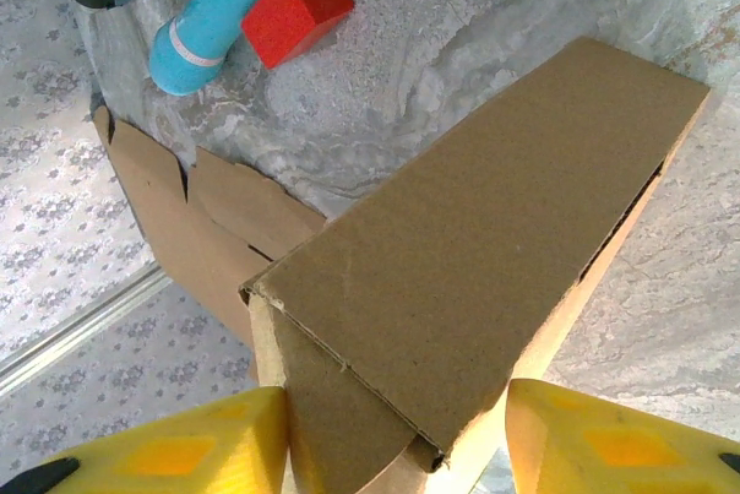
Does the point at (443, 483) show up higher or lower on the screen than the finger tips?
In the frame, the point at (443, 483) appears lower than the finger tips.
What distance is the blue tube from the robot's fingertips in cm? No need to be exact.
The gap is 28 cm.
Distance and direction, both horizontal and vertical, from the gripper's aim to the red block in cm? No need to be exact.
The offset is 4 cm to the left and 7 cm up.
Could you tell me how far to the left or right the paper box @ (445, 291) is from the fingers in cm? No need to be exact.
Probably 1 cm to the right.
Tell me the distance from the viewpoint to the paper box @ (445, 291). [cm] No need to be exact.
That's 10 cm.
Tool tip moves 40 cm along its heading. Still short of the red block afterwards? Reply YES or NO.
NO
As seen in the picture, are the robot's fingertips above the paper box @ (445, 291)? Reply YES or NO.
NO.
